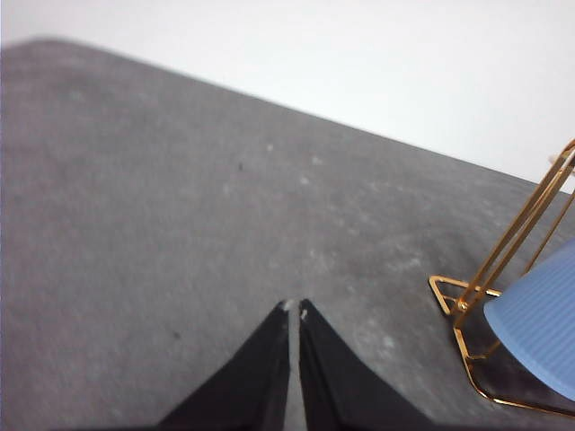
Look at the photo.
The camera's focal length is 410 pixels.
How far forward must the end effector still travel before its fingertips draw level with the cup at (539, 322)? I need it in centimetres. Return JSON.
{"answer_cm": 11}
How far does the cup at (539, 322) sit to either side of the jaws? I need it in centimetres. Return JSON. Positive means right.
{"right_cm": 15}
